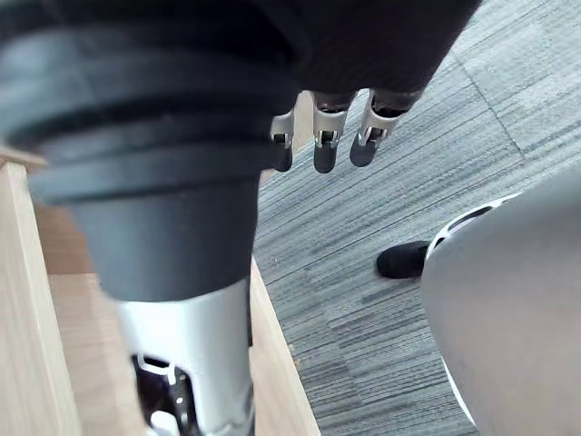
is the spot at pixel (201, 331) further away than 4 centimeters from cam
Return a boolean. true
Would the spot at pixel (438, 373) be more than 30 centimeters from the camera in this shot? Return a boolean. true
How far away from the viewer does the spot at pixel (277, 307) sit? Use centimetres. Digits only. 68.9
